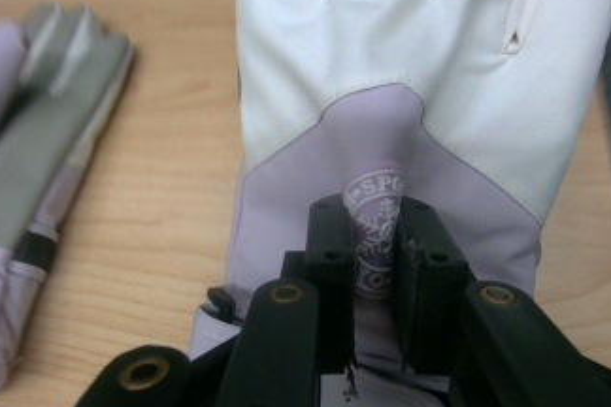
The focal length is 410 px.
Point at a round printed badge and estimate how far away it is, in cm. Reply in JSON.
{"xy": [374, 221], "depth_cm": 9.2}
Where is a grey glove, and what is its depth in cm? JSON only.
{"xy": [17, 176], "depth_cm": 20.7}
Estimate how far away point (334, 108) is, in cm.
9.5
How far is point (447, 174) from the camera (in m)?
0.11
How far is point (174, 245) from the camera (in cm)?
21.1
